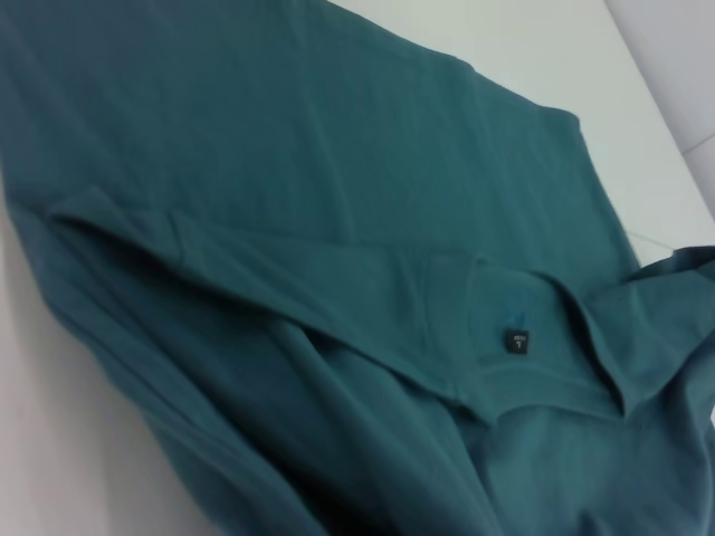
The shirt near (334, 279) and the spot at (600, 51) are 695 millimetres apart.
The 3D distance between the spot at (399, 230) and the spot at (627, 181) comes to 418 millimetres.
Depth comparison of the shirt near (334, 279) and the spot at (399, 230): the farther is the spot at (399, 230).
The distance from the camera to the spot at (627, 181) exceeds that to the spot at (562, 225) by 170 millimetres.
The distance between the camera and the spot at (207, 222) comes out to 290 millimetres.
